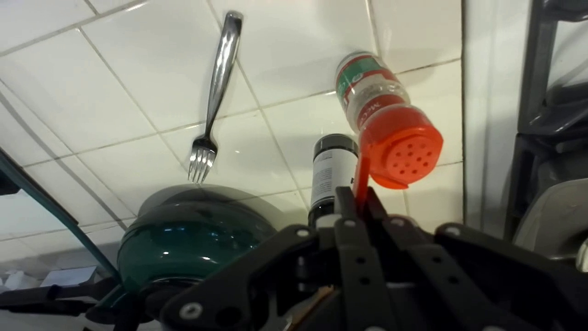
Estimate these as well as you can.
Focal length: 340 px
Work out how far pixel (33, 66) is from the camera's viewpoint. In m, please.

about 0.301 m

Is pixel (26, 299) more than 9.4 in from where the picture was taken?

yes

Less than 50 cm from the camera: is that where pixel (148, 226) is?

yes

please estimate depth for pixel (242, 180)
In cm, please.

about 37.7 cm

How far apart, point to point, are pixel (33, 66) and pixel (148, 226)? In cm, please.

about 18.4 cm

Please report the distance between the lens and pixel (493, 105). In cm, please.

about 28.9 cm

